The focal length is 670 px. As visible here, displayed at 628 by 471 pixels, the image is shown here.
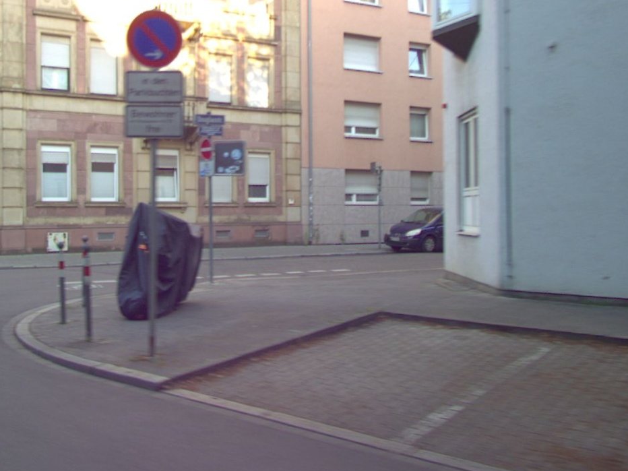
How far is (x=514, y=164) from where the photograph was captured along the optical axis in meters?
10.6

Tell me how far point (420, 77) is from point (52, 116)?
1645 centimetres

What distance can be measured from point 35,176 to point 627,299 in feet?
55.6

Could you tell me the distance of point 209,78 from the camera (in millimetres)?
24276

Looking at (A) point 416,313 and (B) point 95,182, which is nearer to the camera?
(A) point 416,313

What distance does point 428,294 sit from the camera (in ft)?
36.0

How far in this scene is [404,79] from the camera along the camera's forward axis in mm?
29561

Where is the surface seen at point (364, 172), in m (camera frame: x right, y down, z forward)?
(2.05, -2.58, 28.69)

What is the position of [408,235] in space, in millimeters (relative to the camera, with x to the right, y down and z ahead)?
(3315, -15, 25266)

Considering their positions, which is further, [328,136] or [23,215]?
[328,136]

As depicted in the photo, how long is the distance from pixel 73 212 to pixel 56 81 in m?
4.30

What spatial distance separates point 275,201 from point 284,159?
161 cm

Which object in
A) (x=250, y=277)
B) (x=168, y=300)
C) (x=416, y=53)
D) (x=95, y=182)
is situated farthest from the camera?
(x=416, y=53)

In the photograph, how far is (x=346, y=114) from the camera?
2810cm

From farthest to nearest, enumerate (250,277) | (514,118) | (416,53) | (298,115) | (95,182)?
1. (416,53)
2. (298,115)
3. (95,182)
4. (250,277)
5. (514,118)

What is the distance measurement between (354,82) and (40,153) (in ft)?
43.4

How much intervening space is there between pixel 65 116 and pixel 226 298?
12.9 m

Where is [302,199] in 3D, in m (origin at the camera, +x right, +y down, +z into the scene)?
(-0.47, -1.38, 26.63)

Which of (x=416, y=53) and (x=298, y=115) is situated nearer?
(x=298, y=115)

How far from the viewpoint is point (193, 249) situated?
9.79 metres

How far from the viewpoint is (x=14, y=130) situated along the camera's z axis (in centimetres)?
1987

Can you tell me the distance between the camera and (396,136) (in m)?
29.3

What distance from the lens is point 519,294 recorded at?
34.9ft
